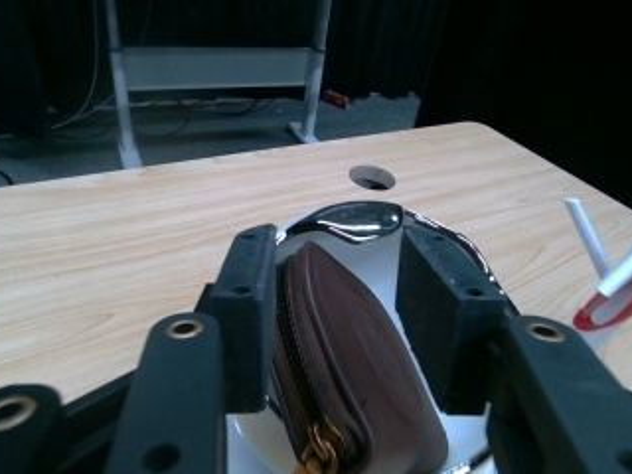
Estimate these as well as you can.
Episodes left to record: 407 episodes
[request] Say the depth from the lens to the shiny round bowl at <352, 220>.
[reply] 18.7 centimeters
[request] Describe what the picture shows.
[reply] A dark gripper is positioned over a brown zippered pouch in a shiny, dark-rimmed white dish on a light wooden table, with a dark curtain behind.
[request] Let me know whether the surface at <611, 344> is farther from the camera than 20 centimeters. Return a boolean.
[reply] true
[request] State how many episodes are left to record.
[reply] There are 407 episodes left to record.
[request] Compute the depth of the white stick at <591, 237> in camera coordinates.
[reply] 23.8 centimeters
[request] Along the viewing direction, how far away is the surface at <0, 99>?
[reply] 131.6 centimeters
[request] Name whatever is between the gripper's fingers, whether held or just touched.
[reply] A brown zippered pouch
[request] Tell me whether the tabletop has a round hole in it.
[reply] Yes, there is a round hole in the tabletop.
